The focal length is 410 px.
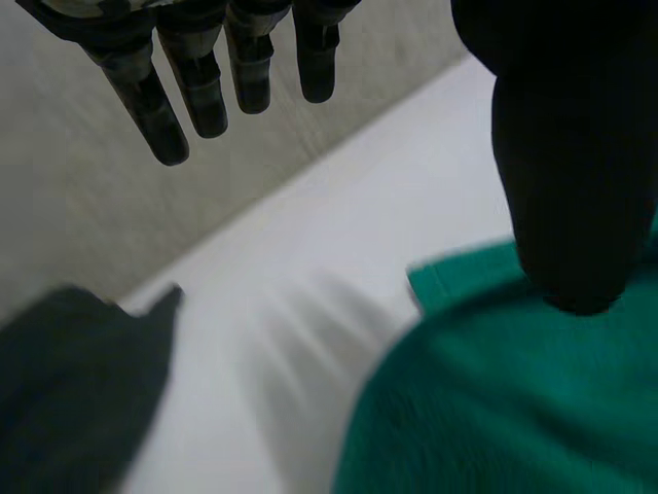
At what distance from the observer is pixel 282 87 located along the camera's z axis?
0.59 m

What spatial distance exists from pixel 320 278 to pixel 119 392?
0.18 metres

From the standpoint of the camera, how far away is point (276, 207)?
0.62m

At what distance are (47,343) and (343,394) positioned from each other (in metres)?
0.30

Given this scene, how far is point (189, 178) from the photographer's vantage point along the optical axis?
1.846ft

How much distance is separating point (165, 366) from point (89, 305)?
16.0cm

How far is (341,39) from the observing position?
60.7cm

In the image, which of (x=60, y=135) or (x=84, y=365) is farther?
(x=60, y=135)

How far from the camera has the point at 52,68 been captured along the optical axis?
1.549ft

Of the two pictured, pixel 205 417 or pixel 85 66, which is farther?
pixel 85 66

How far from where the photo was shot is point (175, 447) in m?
0.27

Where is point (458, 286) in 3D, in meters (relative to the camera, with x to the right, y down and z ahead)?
(0.082, 0.023, 0.260)

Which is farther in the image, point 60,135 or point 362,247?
point 60,135

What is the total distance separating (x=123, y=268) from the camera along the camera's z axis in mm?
553

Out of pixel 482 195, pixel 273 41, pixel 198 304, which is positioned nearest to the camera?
pixel 482 195

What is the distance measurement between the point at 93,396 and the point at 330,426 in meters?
0.20

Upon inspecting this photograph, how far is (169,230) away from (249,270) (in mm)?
174

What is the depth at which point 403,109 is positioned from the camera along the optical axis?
2.219 ft

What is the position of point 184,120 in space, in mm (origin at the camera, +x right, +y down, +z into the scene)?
(-196, -174, 541)

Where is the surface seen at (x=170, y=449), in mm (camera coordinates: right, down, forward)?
(-108, 135, 272)

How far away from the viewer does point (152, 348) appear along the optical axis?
38.3 cm

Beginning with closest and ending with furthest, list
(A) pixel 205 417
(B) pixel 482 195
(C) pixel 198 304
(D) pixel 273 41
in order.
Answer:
(A) pixel 205 417 → (B) pixel 482 195 → (C) pixel 198 304 → (D) pixel 273 41

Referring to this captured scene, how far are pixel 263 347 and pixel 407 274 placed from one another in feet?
0.41
